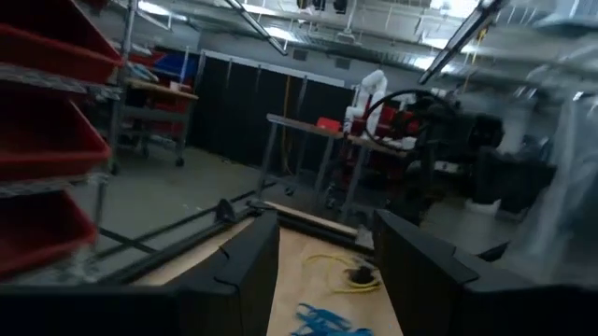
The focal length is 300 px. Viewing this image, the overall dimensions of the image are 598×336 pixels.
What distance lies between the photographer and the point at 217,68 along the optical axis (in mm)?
4779

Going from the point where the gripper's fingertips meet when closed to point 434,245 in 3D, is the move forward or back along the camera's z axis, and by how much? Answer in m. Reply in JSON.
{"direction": "back", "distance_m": 0.033}

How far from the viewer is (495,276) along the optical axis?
0.201ft

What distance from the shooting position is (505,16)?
3297 mm

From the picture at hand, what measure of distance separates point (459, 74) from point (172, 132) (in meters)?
4.190

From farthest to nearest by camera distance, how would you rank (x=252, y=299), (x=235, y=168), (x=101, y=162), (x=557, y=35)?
(x=235, y=168) → (x=557, y=35) → (x=101, y=162) → (x=252, y=299)

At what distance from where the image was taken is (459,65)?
4.298 m

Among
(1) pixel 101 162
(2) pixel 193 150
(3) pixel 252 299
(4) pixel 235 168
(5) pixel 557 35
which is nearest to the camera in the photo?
(3) pixel 252 299

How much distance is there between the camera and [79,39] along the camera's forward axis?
1.065 metres

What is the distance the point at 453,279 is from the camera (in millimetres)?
61

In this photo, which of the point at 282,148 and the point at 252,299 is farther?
the point at 282,148

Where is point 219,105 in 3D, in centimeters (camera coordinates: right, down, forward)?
(-130.3, -105.2, 480.3)

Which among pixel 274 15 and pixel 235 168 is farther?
pixel 235 168

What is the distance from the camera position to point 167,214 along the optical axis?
8.087 feet

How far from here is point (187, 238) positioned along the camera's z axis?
55.4 centimetres

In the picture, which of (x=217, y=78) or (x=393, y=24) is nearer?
(x=393, y=24)

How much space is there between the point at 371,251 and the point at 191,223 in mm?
1978

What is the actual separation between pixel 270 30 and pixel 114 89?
12.627 feet

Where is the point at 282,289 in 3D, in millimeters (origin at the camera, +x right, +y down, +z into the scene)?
(-30, 196, 497)

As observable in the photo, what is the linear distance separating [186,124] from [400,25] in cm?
304.1

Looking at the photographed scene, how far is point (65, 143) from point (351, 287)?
1.134 metres

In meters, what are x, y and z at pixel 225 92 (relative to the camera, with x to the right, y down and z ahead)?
(-1.186, -1.232, 4.753)

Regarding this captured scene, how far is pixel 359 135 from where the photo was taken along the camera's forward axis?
108.70 inches

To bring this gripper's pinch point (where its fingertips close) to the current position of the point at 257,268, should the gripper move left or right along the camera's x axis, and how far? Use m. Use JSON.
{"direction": "left", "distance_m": 0.021}

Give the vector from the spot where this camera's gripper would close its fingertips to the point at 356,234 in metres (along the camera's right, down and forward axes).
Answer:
(0.138, 0.151, 0.701)

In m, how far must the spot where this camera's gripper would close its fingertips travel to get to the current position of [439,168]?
0.272

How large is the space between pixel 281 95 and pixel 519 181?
4.349 m
